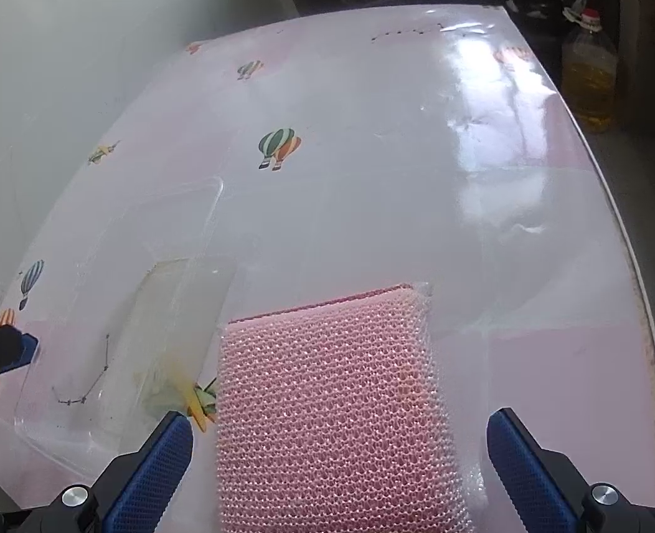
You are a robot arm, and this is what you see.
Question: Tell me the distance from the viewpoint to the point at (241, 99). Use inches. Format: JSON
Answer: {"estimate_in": 14.2}

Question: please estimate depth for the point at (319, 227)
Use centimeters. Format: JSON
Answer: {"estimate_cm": 20.8}

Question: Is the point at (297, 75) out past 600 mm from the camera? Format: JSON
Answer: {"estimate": false}

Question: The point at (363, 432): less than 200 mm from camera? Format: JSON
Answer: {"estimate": true}

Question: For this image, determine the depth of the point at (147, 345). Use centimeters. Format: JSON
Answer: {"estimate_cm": 20.1}

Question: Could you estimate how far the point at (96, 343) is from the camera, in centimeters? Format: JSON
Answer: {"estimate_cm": 22.0}

